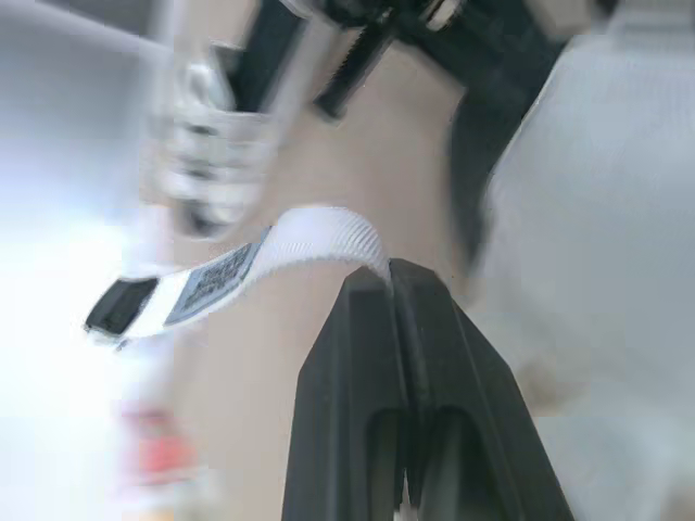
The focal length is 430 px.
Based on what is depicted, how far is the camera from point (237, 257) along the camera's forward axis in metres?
0.12

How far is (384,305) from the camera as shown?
0.07 metres

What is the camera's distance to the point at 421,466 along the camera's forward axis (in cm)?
6.1

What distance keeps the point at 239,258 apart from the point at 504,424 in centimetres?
8.5

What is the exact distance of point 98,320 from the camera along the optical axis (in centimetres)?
15.0

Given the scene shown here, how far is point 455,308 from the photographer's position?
72 mm

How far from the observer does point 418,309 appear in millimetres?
70

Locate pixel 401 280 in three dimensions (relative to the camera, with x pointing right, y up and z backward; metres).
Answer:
(0.010, -0.004, -0.079)

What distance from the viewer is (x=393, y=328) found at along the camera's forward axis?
2.69 inches

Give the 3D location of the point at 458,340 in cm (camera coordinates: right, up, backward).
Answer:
(1.7, -1.3, -6.6)

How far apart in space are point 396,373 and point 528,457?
0.02 meters

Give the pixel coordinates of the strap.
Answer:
(315,236)

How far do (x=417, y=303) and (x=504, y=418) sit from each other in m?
0.02

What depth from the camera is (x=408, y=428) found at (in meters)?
0.06
